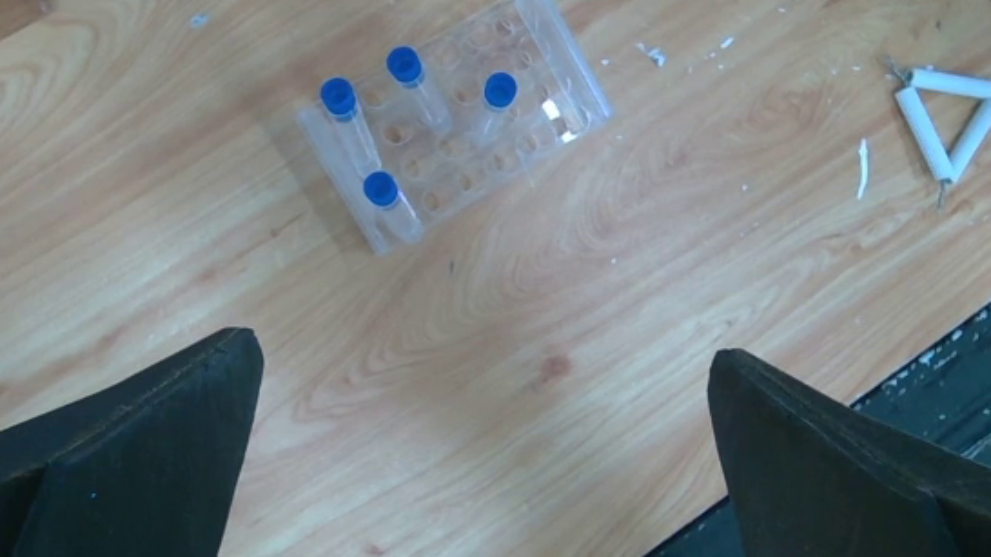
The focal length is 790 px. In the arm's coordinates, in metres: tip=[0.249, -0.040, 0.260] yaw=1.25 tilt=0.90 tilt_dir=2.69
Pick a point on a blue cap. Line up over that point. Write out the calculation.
Blue cap: at (382, 193)
Going straight down, the gripper lands at: (406, 301)
Offset right in the picture ≈ -0.015 m
Offset up in the picture ≈ 0.047 m
Picture right, in the arm's axes = (cos(yaw), sin(yaw)) = (cos(1.25), sin(1.25)) = (0.315, 0.949)
Picture up, in the arm's axes = (-sin(yaw), cos(yaw)) = (-0.949, 0.315)
Move = offset right · picture right + offset up · picture up = -0.015 · (0.315, 0.949) + 0.047 · (-0.949, 0.315) = (-0.049, 0.001) m
Target = tip + move = (0.249, -0.040) + (-0.049, 0.001) = (0.200, -0.039) m
Length of the move = √((-0.049)² + 0.001²) = 0.049 m
Lined up before moving (within 0.02 m)? 0.049 ≥ 0.02, so no
